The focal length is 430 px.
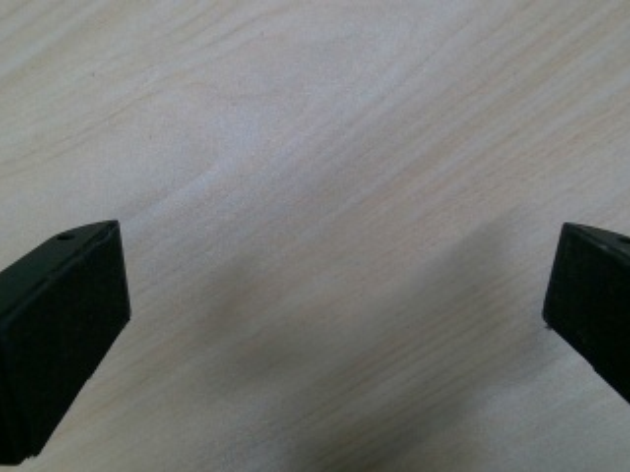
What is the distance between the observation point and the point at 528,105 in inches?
4.57

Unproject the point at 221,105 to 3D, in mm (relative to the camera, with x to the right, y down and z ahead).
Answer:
(-27, -38, 123)

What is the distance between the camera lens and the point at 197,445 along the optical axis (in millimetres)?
117

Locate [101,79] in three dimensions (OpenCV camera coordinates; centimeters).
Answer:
(-6.4, -4.7, 12.6)

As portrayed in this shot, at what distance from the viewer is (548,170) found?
0.115 meters

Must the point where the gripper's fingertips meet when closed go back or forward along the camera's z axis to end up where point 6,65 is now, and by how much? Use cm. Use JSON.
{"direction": "forward", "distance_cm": 1.8}

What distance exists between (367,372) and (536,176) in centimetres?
6.9

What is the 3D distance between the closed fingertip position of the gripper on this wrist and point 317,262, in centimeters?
1.1

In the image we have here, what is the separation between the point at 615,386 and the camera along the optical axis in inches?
2.89

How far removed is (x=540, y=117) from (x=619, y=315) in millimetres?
64

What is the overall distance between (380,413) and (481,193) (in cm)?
6.5

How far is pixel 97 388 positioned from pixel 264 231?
0.066m

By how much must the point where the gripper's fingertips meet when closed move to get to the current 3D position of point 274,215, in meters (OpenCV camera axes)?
(-0.019, -0.008, 0.008)

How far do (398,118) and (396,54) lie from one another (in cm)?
1.9

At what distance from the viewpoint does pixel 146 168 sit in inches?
4.86

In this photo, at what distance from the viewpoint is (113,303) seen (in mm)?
87

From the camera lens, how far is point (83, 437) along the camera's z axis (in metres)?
0.120

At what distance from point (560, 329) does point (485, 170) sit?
4.7 cm

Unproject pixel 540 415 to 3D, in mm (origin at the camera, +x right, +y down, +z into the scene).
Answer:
(58, 47, 111)

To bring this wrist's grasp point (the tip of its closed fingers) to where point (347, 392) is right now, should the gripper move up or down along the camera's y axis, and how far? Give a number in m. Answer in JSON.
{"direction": "down", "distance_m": 0.040}

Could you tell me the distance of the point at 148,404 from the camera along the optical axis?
0.119 metres

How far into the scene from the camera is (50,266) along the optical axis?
0.231 feet
